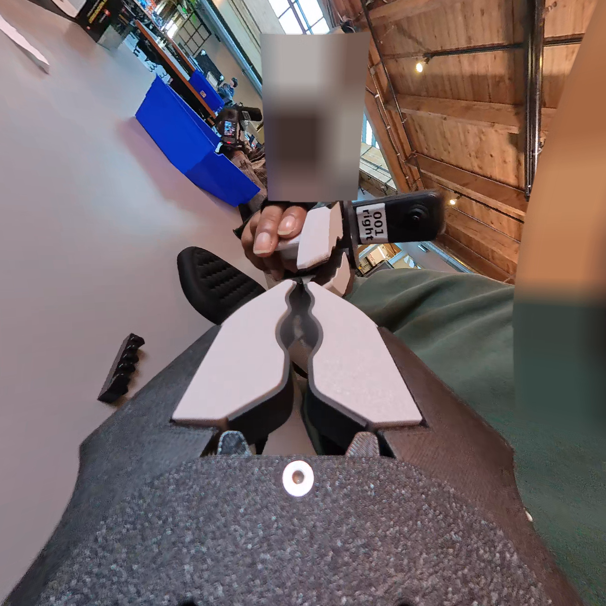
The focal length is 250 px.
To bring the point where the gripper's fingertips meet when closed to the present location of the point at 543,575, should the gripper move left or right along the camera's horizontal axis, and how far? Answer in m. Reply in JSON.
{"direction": "right", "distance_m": 0.040}

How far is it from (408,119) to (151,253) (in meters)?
6.02

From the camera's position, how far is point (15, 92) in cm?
26.5

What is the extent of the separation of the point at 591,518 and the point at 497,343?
0.16 meters

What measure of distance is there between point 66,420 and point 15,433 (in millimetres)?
18

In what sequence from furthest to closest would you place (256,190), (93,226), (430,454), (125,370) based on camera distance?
(256,190), (93,226), (125,370), (430,454)

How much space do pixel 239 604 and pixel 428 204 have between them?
258 mm

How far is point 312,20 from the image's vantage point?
15.189 feet

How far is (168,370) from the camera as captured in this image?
0.08 metres

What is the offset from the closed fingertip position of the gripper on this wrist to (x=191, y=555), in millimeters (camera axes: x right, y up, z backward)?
(-16, -49, 104)

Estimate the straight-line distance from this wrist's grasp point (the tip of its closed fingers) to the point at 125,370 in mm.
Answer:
125

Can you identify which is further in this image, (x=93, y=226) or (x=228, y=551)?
(x=93, y=226)

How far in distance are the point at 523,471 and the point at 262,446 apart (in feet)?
0.68

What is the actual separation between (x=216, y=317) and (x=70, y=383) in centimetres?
15.1

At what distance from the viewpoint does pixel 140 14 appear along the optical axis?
4038 mm

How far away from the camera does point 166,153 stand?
0.57 meters

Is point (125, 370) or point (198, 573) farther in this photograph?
point (125, 370)

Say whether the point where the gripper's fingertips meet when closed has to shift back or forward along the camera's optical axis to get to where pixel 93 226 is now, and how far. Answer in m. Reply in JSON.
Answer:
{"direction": "forward", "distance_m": 0.090}

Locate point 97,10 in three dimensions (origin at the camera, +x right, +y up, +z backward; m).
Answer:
(-0.571, 0.812, -0.707)

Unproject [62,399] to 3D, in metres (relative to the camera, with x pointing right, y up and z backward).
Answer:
(-0.126, -0.051, -0.134)

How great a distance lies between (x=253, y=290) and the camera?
396 millimetres

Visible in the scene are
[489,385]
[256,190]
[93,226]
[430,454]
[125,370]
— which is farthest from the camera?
[256,190]

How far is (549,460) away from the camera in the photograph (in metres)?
0.19

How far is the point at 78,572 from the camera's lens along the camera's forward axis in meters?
0.04

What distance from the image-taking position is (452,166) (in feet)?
15.12

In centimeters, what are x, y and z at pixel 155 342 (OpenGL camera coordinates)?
(-12.0, -3.2, -20.6)
